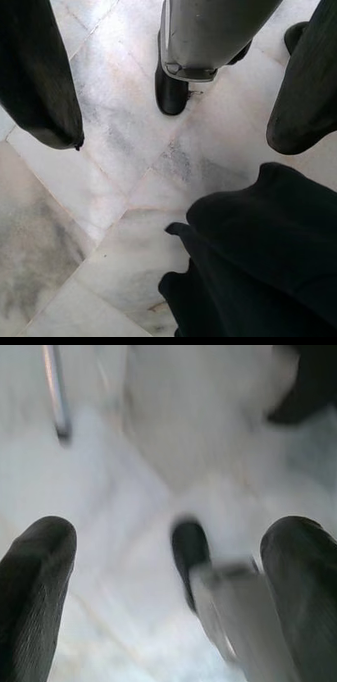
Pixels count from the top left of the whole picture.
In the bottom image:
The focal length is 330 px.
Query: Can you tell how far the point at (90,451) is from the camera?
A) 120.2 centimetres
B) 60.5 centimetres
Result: B) 60.5 centimetres
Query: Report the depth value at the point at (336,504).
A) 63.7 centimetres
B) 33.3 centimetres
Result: A) 63.7 centimetres
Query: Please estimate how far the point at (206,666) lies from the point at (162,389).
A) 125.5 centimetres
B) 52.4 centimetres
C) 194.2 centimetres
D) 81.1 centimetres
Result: B) 52.4 centimetres
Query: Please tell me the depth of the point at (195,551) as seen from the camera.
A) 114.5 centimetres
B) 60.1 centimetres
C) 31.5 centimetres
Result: B) 60.1 centimetres
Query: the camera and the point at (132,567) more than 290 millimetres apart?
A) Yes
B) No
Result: A) Yes
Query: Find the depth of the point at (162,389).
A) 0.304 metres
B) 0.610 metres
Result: B) 0.610 metres
